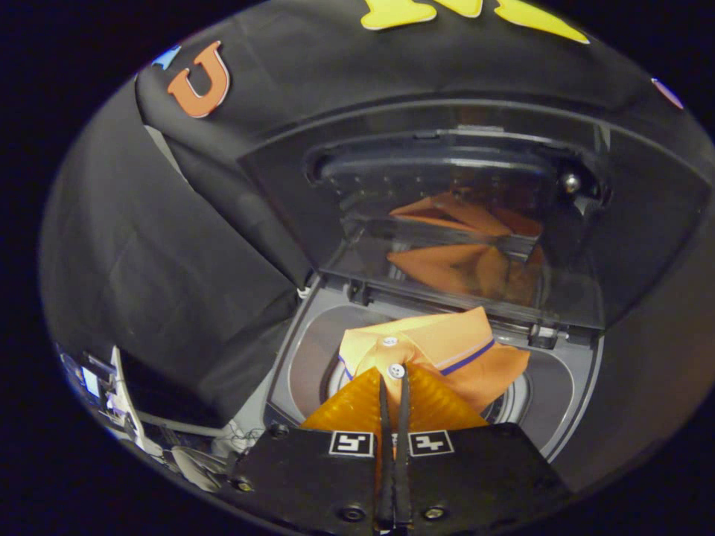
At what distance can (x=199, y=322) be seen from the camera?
0.859 metres

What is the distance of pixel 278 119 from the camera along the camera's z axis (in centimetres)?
41.9

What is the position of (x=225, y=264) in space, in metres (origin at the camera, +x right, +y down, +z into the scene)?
(-0.550, -0.017, 0.880)

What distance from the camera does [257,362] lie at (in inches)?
44.36

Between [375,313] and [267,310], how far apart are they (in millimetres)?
997

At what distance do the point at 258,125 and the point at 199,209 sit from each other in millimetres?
454

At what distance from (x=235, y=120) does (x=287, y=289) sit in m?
0.902

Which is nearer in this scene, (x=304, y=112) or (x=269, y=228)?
(x=304, y=112)

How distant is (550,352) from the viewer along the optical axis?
5.78 inches

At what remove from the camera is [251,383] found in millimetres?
1092

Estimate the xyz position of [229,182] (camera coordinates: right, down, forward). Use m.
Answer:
(-0.451, -0.330, 0.683)

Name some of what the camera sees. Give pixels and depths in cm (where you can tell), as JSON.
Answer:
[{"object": "top-loading washing machine", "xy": [307, 349], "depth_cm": 27.6}, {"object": "orange shirt", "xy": [454, 349]}]

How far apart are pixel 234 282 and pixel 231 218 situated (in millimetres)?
312

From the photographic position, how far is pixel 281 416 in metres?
0.222

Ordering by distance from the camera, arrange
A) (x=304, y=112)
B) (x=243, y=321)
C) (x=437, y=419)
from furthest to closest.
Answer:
1. (x=243, y=321)
2. (x=304, y=112)
3. (x=437, y=419)

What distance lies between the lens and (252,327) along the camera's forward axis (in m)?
1.077

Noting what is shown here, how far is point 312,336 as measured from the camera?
283 mm

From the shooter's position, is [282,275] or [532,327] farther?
[282,275]
